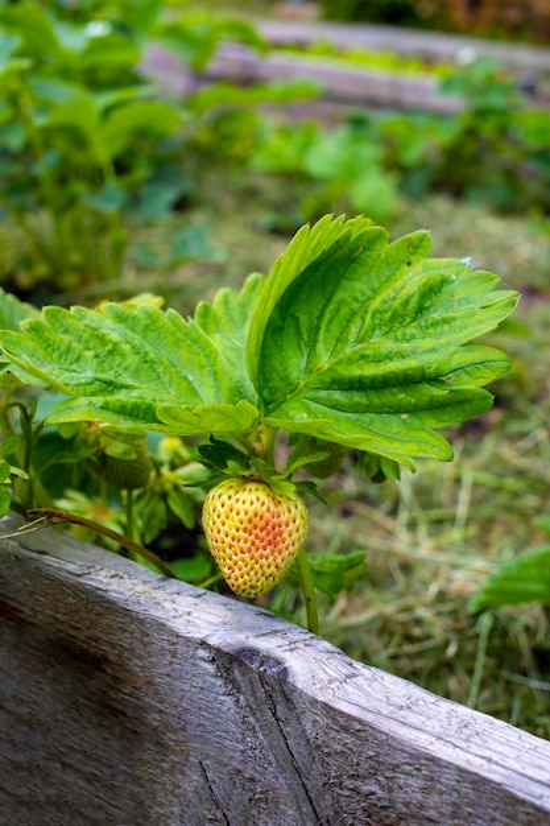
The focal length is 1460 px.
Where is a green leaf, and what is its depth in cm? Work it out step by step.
Pixel: (376, 346)
Endpoints: (249, 359), (513, 306)
Size in the image = √((513 - 249)² + (359 - 306)²) = 269 px
Actual size ≈ 7.1 cm
Depth = focal length × actual size / size in the image = 1460 × 7.1 / 269 = 38.5 cm
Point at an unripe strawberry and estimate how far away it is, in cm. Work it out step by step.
Pixel: (253, 533)
Endpoints: (242, 476), (263, 593)
Size in the image = √((263 - 242)² + (593 - 476)²) = 119 px
Actual size ≈ 3.1 cm
Depth = focal length × actual size / size in the image = 1460 × 3.1 / 119 = 38.0 cm
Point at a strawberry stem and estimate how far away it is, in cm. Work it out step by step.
Pixel: (307, 591)
Endpoints: (302, 545), (315, 632)
Size in the image = √((315 - 302)² + (632 - 545)²) = 88 px
Actual size ≈ 2.5 cm
Depth = focal length × actual size / size in the image = 1460 × 2.5 / 88 = 41.5 cm
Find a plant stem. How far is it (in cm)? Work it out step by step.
Pixel: (102, 531)
Endpoints: (28, 511), (178, 577)
Size in the image = √((178 - 28)² + (577 - 511)²) = 164 px
Actual size ≈ 4.5 cm
Depth = focal length × actual size / size in the image = 1460 × 4.5 / 164 = 40.1 cm
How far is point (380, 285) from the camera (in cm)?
39.1
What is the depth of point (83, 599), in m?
0.397
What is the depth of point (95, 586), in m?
0.395
